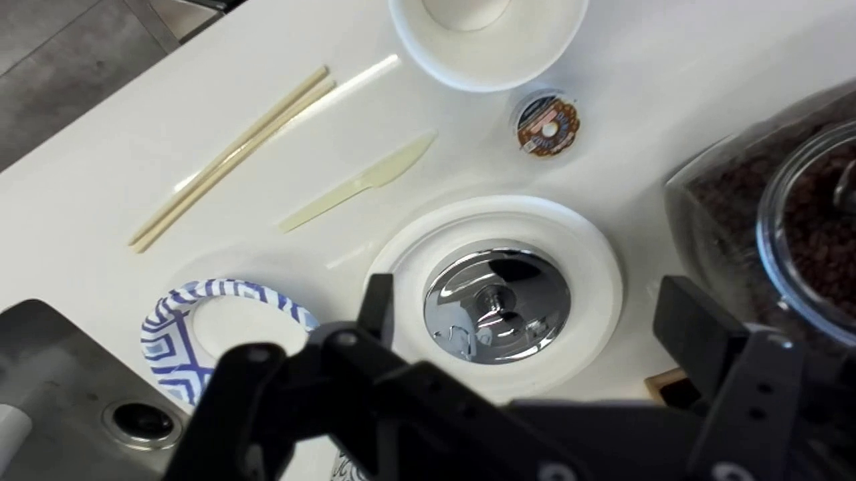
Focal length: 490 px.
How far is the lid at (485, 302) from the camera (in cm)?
43.0
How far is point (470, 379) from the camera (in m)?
0.481
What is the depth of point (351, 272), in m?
0.420
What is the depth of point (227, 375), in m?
0.101
